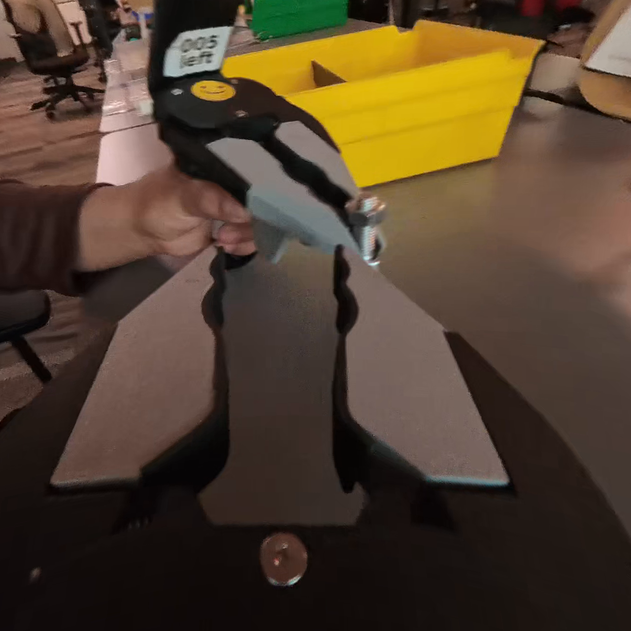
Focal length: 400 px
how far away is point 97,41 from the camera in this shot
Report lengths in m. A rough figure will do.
3.50
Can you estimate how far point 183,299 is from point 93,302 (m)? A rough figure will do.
0.25
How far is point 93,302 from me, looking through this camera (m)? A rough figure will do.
0.30
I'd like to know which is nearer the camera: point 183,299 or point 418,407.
point 418,407
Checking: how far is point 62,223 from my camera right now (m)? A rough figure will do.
0.29
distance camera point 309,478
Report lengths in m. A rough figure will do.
0.19
